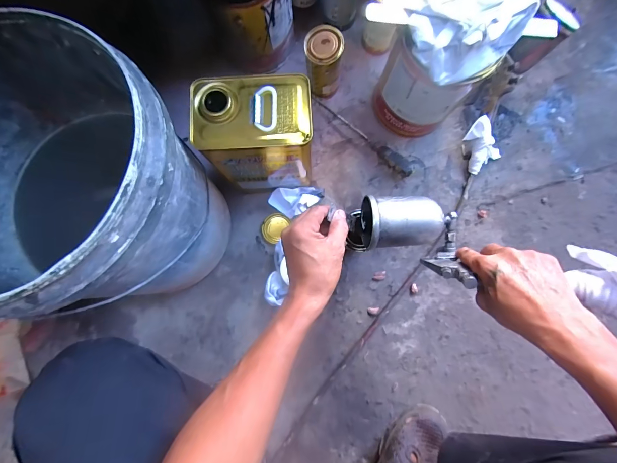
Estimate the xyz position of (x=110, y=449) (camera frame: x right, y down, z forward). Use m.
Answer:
(-0.193, 0.213, 0.293)

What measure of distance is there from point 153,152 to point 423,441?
2.233ft

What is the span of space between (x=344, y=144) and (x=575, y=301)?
482mm

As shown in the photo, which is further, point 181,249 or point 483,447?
point 483,447

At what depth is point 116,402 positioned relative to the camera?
0.304 m

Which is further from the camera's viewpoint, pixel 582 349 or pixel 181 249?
pixel 181 249

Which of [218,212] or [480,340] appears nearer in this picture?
[218,212]

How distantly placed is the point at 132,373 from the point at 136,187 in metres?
0.200

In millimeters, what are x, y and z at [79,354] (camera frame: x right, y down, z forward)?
(-234, 125, 306)

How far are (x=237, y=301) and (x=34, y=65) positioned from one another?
1.545 feet

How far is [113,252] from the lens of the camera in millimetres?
283

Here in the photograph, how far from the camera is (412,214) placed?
418 mm

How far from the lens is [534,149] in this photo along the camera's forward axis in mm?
647

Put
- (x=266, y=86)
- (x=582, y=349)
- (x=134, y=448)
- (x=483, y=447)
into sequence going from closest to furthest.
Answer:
(x=582, y=349), (x=134, y=448), (x=266, y=86), (x=483, y=447)

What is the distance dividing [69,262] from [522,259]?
17.98 inches

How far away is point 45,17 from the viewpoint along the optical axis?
0.308 meters

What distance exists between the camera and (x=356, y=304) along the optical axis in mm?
628

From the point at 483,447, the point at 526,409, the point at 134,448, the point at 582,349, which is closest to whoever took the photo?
the point at 582,349

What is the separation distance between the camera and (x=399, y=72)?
0.506m

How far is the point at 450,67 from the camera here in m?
0.443

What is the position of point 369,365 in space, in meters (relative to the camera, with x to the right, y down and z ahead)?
(0.125, 0.276, 0.616)

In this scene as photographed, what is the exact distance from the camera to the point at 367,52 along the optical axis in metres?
0.657

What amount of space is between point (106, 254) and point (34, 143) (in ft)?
1.059
